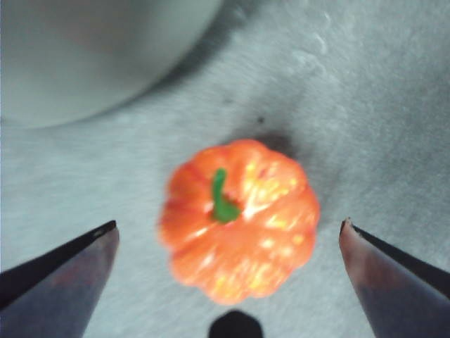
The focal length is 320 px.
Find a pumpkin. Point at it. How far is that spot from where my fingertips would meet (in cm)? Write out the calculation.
Where the fingertips would meet: pixel (230, 229), depth ≈ 13.4 cm
Pumpkin: pixel (240, 217), depth ≈ 14.7 cm
Ahead = object depth - fingertip depth = 14.7 - 13.4 = 1.3 cm
Right of the fingertips ≈ 0.5 cm
Down from the fingertips ≈ -0.3 cm
Distance = √(ahead² + right² + down²) = √(1.3² + 0.5² + (-0.3)²) = 1.4 cm
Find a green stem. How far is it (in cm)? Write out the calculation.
Pixel: (226, 213)
Opposite edges: (213, 177), (229, 221)
Apparent size = √((229 - 213)² + (221 - 177)²) = 47 px
Physical size ≈ 2.2 cm
Depth = focal length · physical size / apparent size = 320 · 2.2 / 47 = 15.0 cm
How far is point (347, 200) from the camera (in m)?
0.20
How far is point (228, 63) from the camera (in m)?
0.20
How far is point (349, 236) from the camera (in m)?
0.12
